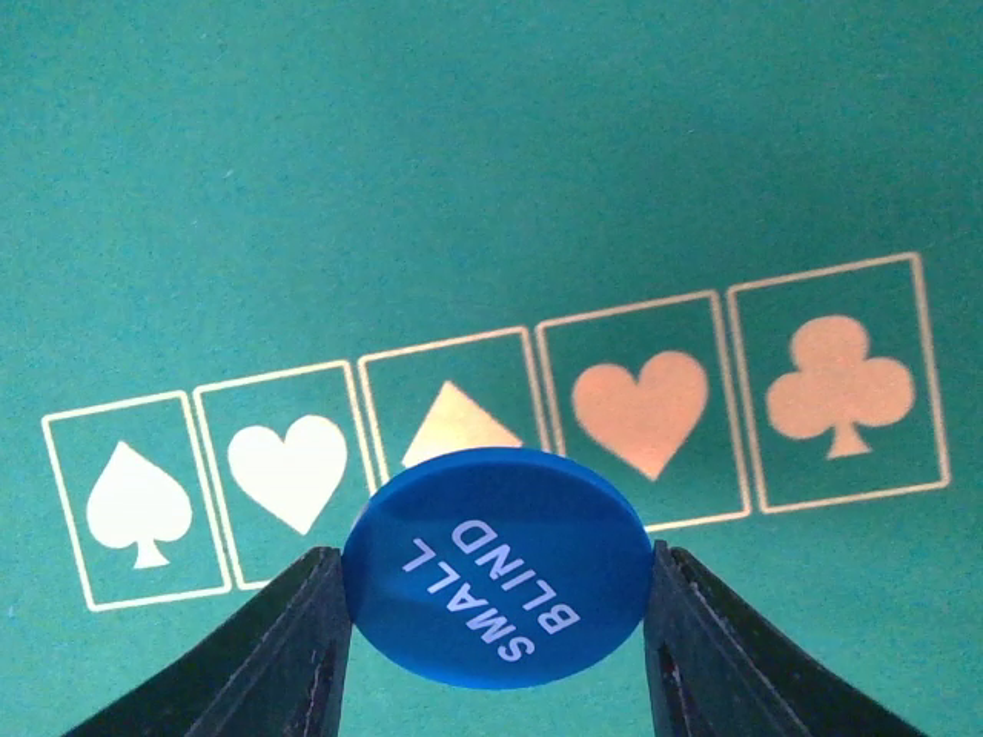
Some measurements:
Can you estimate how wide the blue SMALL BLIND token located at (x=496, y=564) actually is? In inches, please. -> 1.9 inches
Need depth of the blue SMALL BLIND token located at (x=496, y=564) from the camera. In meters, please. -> 0.090 meters
